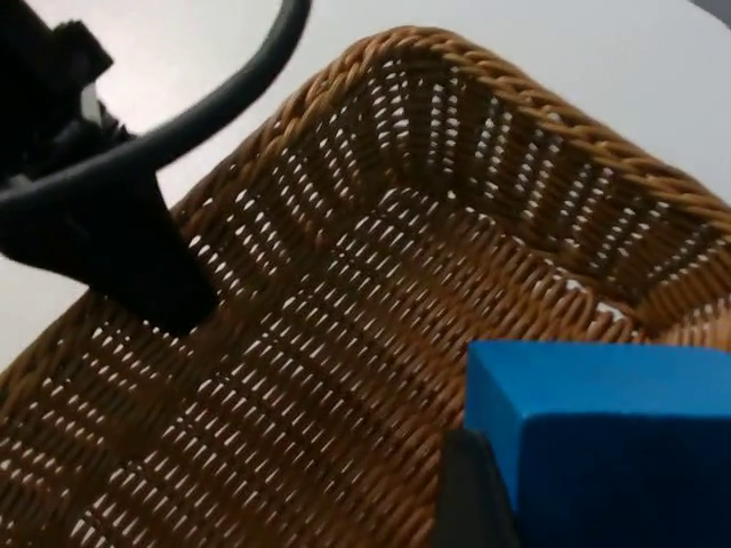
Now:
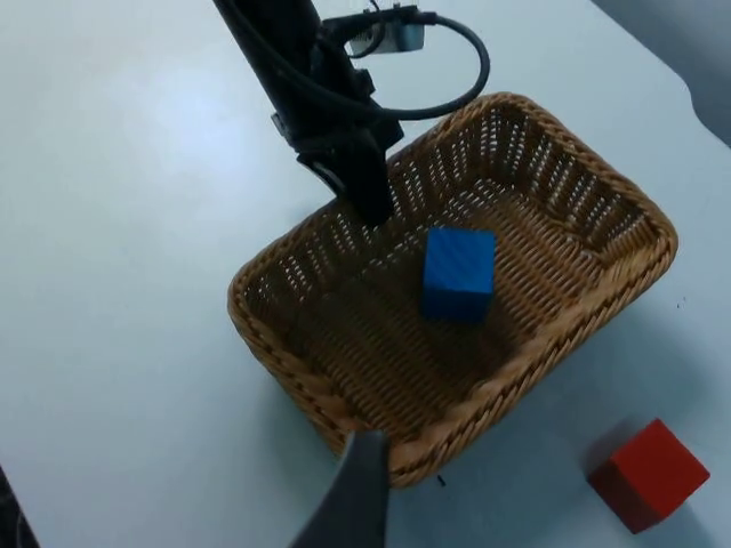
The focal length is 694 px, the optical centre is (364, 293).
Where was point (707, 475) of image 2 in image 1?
out of view
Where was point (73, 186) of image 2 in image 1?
out of view
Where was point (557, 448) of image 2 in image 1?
out of view
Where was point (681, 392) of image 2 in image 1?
out of view
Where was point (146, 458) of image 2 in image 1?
out of view
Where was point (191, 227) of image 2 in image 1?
hidden
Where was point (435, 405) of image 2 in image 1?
out of view
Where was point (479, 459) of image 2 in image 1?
out of view
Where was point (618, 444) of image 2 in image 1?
out of view
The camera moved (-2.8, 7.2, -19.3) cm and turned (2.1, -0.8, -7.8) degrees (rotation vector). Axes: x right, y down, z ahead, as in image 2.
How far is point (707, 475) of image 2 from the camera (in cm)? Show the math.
Match in image 1: out of view, so can't triangulate
Estimated depth ≈ 46.2 cm
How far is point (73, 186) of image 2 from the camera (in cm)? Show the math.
Match in image 1: out of view, so can't triangulate
Estimated depth ≈ 59.6 cm
